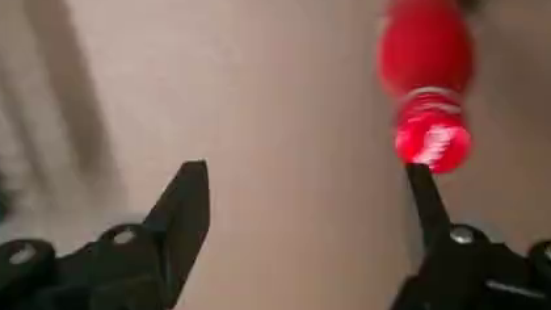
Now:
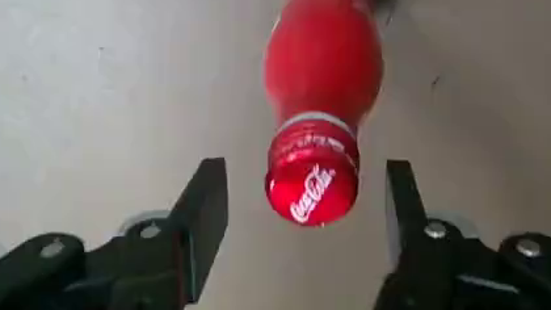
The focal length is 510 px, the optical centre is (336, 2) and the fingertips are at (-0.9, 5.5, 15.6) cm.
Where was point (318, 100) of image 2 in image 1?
[429, 79]
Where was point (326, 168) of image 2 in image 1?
[442, 128]
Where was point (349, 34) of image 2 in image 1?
[447, 27]
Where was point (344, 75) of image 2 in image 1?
[449, 62]
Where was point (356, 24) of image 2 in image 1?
[451, 18]
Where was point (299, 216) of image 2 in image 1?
[426, 163]
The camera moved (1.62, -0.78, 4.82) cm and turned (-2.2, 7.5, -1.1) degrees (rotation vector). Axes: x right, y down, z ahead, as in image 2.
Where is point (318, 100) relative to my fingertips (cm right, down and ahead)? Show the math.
In image 1: (429, 79)
Lens distortion: small
With the camera's turn undone = (429, 79) rotated by (2.2, -7.5, 1.1) degrees = (360, 59)
Disparity in x = 360 − 318 = 42 px
Pixels from centre = 360 − 336 = 24 px
Depth = (focal length × move right − pixels from centre × move ahead) ÷ disparity = (510 × 1.62 − 24 × 4.82) ÷ 42 = (826.2 − 115.68) ÷ 42 = 710.52 ÷ 42 = 16.9 cm
Right of the camera = (x − centre x) × depth ÷ focal length = (318 − 336) × 16.9 ÷ 510 = -0.6 cm
Down from the camera = (y − centre y) × depth ÷ focal length = (100 − 2) × 16.9 ÷ 510 = 3.2 cm
Offset = (right, down, depth) − fingertips = (-0.6, 3.2, 16.9) − (-0.9, 5.5, 15.6) = (0.3, -2.3, 1.3) cm
If I closed now, would that point be between the fingertips? no
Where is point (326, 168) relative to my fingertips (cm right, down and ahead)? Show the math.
In image 1: (442, 128)
Lens distortion: small
With the camera's turn undone = (442, 128) rotated by (2.2, -7.5, 1.1) degrees = (371, 107)
Disparity in y = 107 − 168 = -61 px
Pixels from centre = 107 − 2 = 105 px
Depth = (focal length × move down − pixels from centre × move ahead) ÷ disparity = (510 × (-0.78) − 105 × 4.82) ÷ (-61) = (-397.8 − 506.1) ÷ (-61) = -903.9 ÷ (-61) = 14.8 cm
Right of the camera = (x − centre x) × depth ÷ focal length = (326 − 336) × 14.8 ÷ 510 = -0.3 cm
Down from the camera = (y − centre y) × depth ÷ focal length = (168 − 2) × 14.8 ÷ 510 = 4.8 cm
Offset = (right, down, depth) − fingertips = (-0.3, 4.8, 14.8) − (-0.9, 5.5, 15.6) = (0.6, -0.7, -0.8) cm
If I closed now, would that point be between the fingertips? yes
